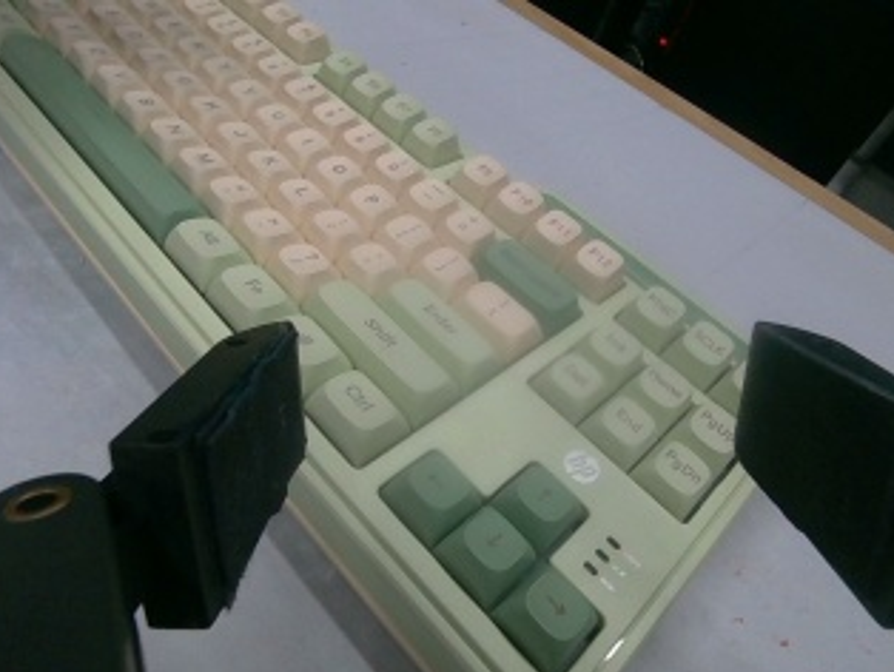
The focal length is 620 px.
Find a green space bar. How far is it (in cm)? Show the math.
Position in the image: (152, 192)
Opposite edges: (78, 152), (116, 117)
Size in pixels = sqrt((116 - 78)**2 + (152 - 117)**2) = 52 px
True size ~ 1.7 cm
Depth = focal length * true size / size in pixels = 620 * 1.7 / 52 = 20.3 cm
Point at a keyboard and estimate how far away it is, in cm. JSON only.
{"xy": [519, 491], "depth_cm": 15.0}
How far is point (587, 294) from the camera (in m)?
0.211
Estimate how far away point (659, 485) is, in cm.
16.6
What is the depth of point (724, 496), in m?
0.172
